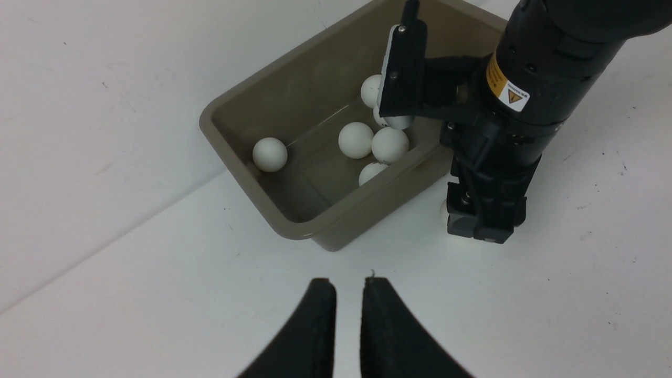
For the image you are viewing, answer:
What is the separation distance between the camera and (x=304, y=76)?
0.540 metres

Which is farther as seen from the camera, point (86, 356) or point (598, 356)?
point (86, 356)

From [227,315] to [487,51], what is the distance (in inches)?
14.70

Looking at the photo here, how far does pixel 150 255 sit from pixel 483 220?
1.233 ft

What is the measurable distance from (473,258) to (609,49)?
0.230 meters

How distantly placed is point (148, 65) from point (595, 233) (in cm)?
43.7

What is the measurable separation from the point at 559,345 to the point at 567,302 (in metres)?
0.037

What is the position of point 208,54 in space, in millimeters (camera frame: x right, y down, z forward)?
(-133, -143, 485)

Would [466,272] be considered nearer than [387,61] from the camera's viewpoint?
No

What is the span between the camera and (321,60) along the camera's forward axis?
0.540 m

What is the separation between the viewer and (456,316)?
0.399m

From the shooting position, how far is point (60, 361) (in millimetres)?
471

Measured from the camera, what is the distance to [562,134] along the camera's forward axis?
486 millimetres

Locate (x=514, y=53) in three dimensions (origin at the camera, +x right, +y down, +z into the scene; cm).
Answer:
(9.9, -8.0, 26.8)

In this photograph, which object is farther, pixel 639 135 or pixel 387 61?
pixel 639 135

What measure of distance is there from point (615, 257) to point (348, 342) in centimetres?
23.4

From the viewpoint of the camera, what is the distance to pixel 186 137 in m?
0.527

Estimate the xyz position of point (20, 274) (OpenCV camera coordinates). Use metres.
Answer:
(-0.344, 0.086, 0.514)

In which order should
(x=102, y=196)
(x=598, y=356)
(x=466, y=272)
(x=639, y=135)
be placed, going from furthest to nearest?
(x=102, y=196)
(x=639, y=135)
(x=466, y=272)
(x=598, y=356)

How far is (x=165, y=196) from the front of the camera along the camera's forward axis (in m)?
0.557

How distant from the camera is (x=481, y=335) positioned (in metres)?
0.385

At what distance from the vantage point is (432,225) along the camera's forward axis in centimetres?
45.9

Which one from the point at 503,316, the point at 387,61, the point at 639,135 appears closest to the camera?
the point at 387,61
